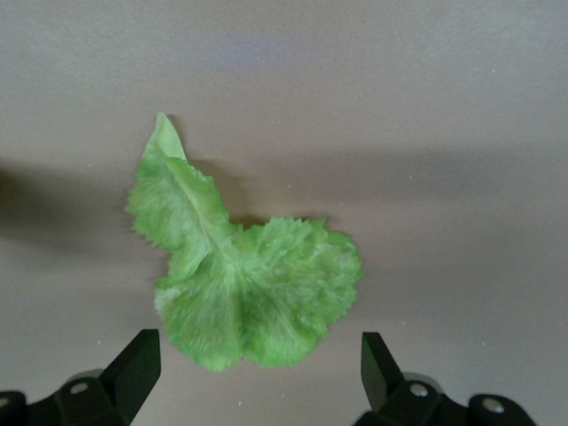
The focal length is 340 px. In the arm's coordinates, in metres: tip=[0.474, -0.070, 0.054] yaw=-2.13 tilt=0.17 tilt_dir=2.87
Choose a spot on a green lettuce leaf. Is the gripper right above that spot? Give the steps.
Green lettuce leaf: pixel (255, 293)
Where the gripper would land: (263, 290)
Gap right in the picture: about -0.005 m
Gap up in the picture: about -0.002 m
Picture right, in the arm's axes = (cos(yaw), sin(yaw)) = (cos(-2.13), sin(-2.13)) = (-0.531, -0.848)
Picture up, in the arm's axes = (-sin(yaw), cos(yaw)) = (0.848, -0.531)
Move = gap right * picture right + gap up * picture up = -0.005 * (-0.531, -0.848) + (-0.002) * (0.848, -0.531) = (0.001, 0.005) m
Goal = tip + move = (0.474, -0.070) + (0.001, 0.005) = (0.475, -0.065) m
Distance to move = sqrt(0.001^2 + 0.005^2) = 0.005 m
Lined up (within 0.02 m)? 0.005 < 0.02, so yes
